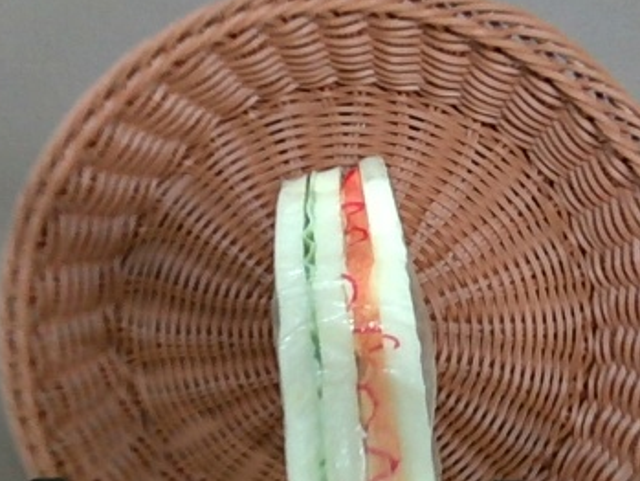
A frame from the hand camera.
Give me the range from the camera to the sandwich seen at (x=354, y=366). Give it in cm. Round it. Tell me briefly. 23 cm or so.
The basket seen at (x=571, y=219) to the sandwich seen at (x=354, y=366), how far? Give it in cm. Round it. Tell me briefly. Somewhere around 14 cm.
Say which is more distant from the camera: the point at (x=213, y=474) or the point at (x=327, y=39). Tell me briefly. The point at (x=213, y=474) sits farther back.
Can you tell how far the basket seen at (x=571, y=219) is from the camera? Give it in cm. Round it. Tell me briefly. Roughly 31 cm from the viewpoint.
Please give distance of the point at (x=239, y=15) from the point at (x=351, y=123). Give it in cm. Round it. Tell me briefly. I get 7 cm.
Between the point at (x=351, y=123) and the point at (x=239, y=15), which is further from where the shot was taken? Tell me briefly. The point at (x=351, y=123) is the farther one.
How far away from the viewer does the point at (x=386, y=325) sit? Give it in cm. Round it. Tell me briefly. 24 cm from the camera.
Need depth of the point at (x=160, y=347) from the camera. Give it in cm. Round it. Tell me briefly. That's 33 cm.
